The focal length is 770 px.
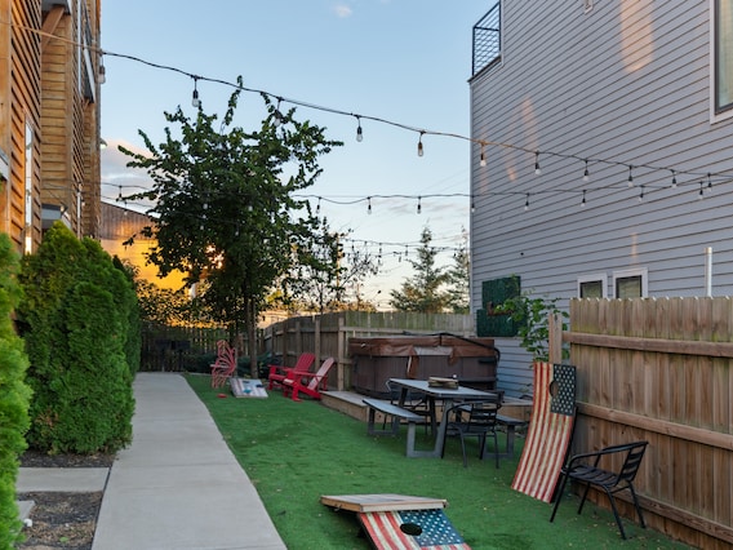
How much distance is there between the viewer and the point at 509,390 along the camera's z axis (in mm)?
14586

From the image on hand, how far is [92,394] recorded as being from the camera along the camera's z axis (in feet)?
25.1

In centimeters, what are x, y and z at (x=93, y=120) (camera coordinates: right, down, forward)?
(-602, -340, 1692)

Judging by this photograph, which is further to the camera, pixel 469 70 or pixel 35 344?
pixel 469 70

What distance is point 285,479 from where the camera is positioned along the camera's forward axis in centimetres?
728

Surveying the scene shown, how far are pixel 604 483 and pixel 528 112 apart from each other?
9.48m

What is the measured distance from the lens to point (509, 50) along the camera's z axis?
15.2 meters

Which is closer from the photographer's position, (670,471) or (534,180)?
(670,471)

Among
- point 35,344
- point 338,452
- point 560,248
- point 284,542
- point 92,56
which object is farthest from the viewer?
point 92,56

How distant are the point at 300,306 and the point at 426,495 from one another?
23955mm

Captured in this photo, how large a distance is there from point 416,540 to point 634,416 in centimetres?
231

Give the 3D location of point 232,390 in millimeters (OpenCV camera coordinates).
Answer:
(-2732, 2362, 15712)

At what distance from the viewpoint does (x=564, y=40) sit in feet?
43.2

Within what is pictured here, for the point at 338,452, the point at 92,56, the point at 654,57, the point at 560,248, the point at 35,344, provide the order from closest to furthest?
the point at 35,344
the point at 338,452
the point at 654,57
the point at 560,248
the point at 92,56

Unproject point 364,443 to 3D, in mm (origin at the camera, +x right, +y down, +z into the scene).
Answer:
(-26, 2173, 9930)

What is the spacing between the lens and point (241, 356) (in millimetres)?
24577

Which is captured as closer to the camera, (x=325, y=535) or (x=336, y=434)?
(x=325, y=535)

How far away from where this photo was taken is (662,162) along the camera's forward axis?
1061cm

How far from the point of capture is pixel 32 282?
7.68 meters

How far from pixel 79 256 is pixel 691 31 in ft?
26.5

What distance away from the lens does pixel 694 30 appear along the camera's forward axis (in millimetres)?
10013

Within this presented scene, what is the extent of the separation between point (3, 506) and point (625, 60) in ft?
35.3

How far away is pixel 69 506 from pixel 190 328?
1952cm
